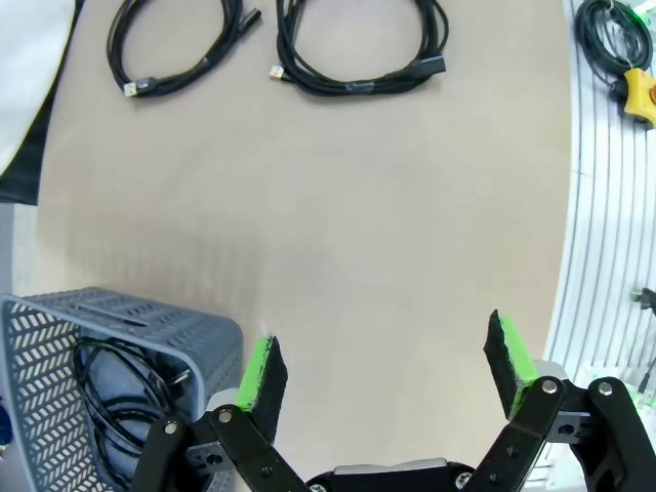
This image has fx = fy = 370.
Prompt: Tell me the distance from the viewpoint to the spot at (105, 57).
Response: 0.339 m

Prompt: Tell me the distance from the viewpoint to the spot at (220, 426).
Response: 0.092 m

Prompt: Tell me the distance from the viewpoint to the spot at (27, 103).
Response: 0.307 m

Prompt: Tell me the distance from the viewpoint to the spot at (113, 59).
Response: 0.323 m

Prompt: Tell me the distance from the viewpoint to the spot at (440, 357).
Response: 0.339 m

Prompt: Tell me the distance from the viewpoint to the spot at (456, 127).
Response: 0.323 m

